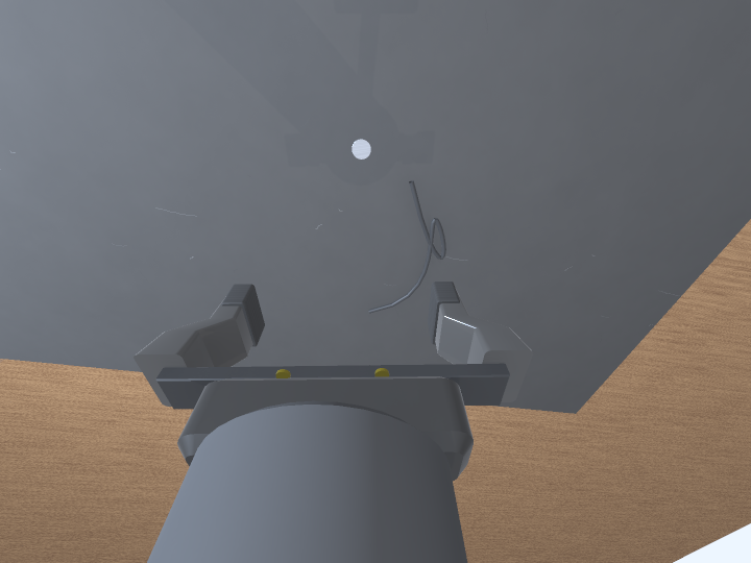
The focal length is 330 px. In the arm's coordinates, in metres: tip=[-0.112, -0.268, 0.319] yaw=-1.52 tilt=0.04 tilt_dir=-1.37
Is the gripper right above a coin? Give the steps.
Coin: at (361, 149)
Where the gripper would land: (352, 162)
Offset right in the image: about 0.011 m
Offset up in the image: about 0.014 m
Image right, in the arm's axes = (cos(yaw), sin(yaw)) = (cos(-1.52), sin(-1.52)) = (0.051, -0.999)
Image up, in the arm's axes = (-sin(yaw), cos(yaw)) = (0.999, 0.051)
Move = offset right * image right + offset up * image up = 0.011 * (0.051, -0.999) + 0.014 * (0.999, 0.051) = (0.015, -0.010) m
Goal = tip + move = (-0.112, -0.268) + (0.015, -0.010) = (-0.097, -0.278) m
Length of the move = sqrt(0.015^2 + (-0.010)^2) = 0.018 m
Lined up (within 0.02 m)? 0.018 < 0.02, so yes
